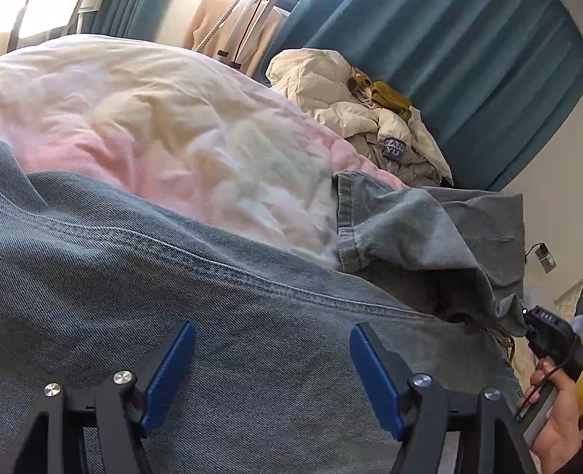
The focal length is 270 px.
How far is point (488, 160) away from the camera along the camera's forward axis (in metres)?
1.376

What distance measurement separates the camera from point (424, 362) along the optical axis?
0.200m

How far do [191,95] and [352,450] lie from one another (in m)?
0.343

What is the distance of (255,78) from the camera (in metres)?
1.144

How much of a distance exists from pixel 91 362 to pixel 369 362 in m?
0.111

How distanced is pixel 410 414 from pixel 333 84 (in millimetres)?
1040

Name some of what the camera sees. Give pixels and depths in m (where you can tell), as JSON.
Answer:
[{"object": "garment steamer stand", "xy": [254, 7]}, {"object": "lifted leg", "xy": [423, 229], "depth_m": 0.251}]

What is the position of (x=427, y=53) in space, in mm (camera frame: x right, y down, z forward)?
(719, -955, 1006)

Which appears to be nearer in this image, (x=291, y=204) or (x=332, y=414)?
(x=332, y=414)

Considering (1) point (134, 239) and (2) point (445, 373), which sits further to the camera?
(2) point (445, 373)

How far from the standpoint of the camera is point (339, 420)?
128 mm

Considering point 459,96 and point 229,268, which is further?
point 459,96

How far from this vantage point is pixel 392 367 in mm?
82

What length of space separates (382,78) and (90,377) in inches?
59.16

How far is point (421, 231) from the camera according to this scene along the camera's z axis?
250 millimetres

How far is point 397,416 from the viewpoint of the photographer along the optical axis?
63mm

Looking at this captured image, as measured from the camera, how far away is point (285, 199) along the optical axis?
26.0cm

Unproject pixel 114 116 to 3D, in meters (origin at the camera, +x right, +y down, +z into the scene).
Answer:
(-0.153, -0.111, 0.181)
